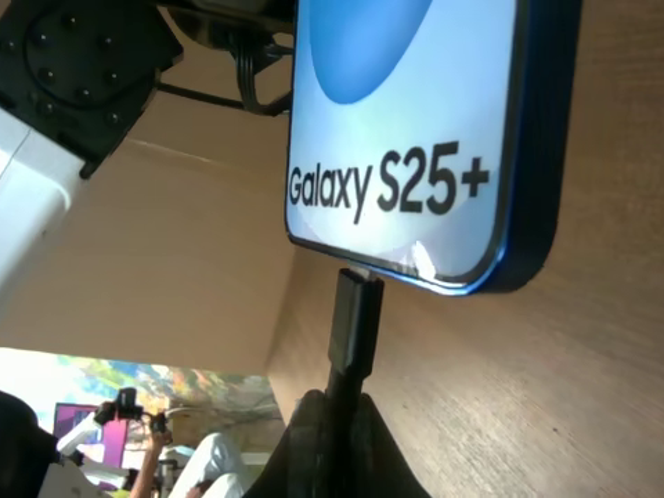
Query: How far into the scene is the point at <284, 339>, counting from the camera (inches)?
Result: 33.2 in or so.
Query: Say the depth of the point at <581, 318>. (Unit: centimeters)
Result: 28.9 cm, roughly.
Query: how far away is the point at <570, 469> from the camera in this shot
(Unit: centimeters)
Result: The depth is 27.5 cm.
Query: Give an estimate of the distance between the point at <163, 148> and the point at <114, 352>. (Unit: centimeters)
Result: That's roughly 37.8 cm.
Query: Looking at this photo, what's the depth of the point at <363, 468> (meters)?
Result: 0.061 m.
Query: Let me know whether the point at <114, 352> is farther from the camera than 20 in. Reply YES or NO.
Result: YES
